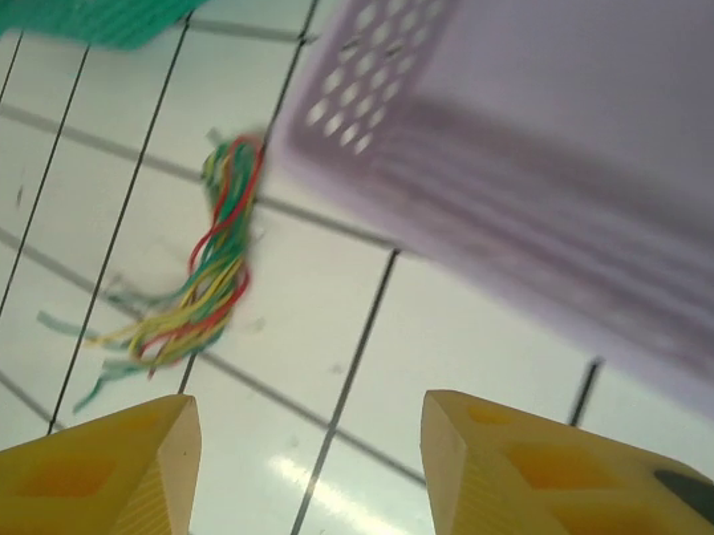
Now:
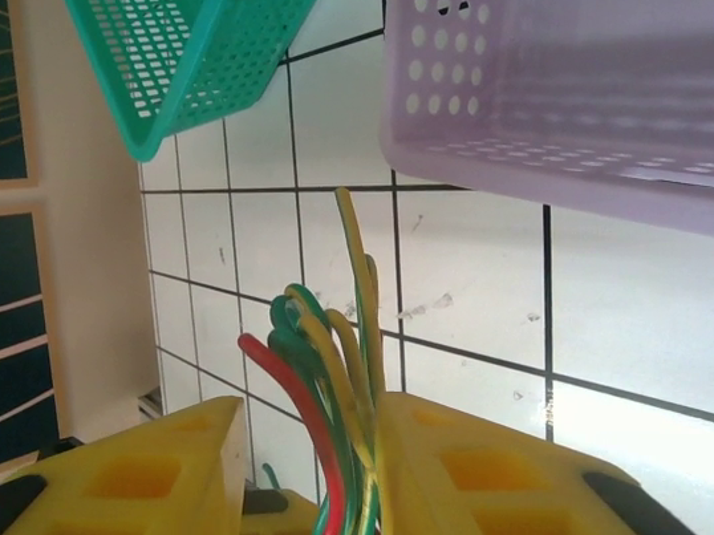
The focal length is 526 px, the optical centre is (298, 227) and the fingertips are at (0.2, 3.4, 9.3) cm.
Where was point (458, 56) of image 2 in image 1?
[371, 89]
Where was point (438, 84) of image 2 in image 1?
[344, 107]
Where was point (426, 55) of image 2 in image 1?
[346, 73]
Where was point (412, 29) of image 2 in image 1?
[344, 42]
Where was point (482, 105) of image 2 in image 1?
[370, 147]
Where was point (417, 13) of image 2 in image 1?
[355, 30]
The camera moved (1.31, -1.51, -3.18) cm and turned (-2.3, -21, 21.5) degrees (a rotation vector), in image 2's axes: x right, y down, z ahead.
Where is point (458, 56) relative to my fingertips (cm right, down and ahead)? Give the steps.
In image 1: (371, 89)
Lens distortion: small
Without the rotation = (371, 89) rotated by (2.3, 21, -21.5) degrees = (514, -8)
Shift in y = -8 - 56 = -64 px
Pixels from centre = -8 - 227 = -235 px
Depth = (focal length × move down - pixels from centre × move ahead) / shift = (526 × (-1.51) - (-235) × (-3.18)) / (-64) = (-794.26 - 747.3) / (-64) = -1541.56 / (-64) = 24.1 cm
Right of the camera = (x - centre x) × depth / focal length = (458 - 298) × 24.1 / 526 = 7.3 cm
Down from the camera = (y - centre y) × depth / focal length = (56 - 227) × 24.1 / 526 = -7.8 cm
From the fingertips = (right, down, depth) - fingertips = (7.3, -7.8, 24.1) - (0.2, 3.4, 9.3) = (7.1, -11.2, 14.8) cm
Between the fingers? no
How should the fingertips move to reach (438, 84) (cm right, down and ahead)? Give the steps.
In image 1: (344, 107)
Lens distortion: small
Without the rotation = (344, 107) rotated by (2.3, 21, -21.5) degrees = (492, 25)
Shift in y = 25 - 84 = -59 px
Pixels from centre = 25 - 227 = -202 px
Depth = (focal length × move down - pixels from centre × move ahead) / shift = (526 × (-1.51) - (-202) × (-3.18)) / (-59) = (-794.26 - 642.36) / (-59) = -1436.62 / (-59) = 24.3 cm
Right of the camera = (x - centre x) × depth / focal length = (438 - 298) × 24.3 / 526 = 6.5 cm
Down from the camera = (y - centre y) × depth / focal length = (84 - 227) × 24.3 / 526 = -6.6 cm
From the fingertips = (right, down, depth) - fingertips = (6.5, -6.6, 24.3) - (0.2, 3.4, 9.3) = (6.3, -10.0, 15.0) cm
Between the fingers? no
